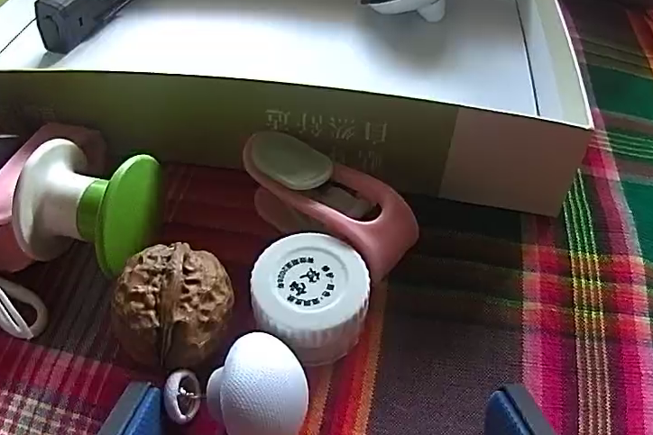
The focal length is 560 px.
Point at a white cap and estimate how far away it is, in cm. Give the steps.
Location: (308, 282)
Edges: (262, 252), (360, 332)
Apparent span = √((360 − 262)² + (332 − 252)²) = 127 px
Physical span ≈ 2.8 cm
Distance from the camera = focal length × physical span / apparent span = 560 × 2.8 / 127 = 12.3 cm
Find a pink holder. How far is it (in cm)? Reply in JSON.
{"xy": [382, 237], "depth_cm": 13.0}
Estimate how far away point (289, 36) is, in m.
0.214
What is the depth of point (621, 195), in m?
0.163
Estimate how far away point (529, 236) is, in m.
0.153
